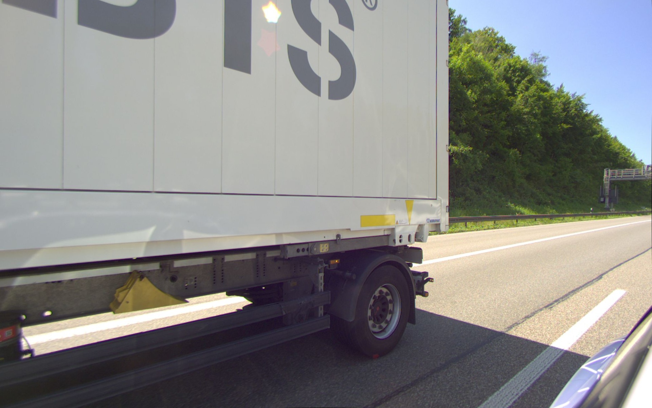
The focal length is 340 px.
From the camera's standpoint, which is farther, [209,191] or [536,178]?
[536,178]

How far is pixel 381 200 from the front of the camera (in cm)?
322

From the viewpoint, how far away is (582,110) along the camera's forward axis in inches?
2586

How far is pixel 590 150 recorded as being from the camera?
221 ft

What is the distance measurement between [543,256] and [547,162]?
5918 cm

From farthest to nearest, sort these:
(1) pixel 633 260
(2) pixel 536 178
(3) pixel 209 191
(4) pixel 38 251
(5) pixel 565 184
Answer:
(5) pixel 565 184 > (2) pixel 536 178 > (1) pixel 633 260 > (3) pixel 209 191 > (4) pixel 38 251

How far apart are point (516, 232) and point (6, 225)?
1961 centimetres

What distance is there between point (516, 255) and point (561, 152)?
6849cm

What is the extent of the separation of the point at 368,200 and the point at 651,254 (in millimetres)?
12113

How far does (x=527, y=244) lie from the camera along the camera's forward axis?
1210cm

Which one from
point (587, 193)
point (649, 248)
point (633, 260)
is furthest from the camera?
point (587, 193)

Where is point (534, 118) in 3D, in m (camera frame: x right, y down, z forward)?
(30.18, -11.08, 47.78)

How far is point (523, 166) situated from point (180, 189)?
53.6 meters

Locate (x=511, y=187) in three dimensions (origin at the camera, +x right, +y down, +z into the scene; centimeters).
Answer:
(2371, -147, 4206)

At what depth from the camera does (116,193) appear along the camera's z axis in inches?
70.1

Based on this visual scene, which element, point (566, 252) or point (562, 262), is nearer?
point (562, 262)

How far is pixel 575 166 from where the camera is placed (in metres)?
65.2

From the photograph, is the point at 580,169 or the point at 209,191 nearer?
the point at 209,191

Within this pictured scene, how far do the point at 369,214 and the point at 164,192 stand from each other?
5.85 feet

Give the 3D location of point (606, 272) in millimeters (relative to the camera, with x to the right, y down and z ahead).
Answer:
(6202, 1515, 7346)

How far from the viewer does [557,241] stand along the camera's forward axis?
13313 millimetres

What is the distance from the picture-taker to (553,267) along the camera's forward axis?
7.86 m

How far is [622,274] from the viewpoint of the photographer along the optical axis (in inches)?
281
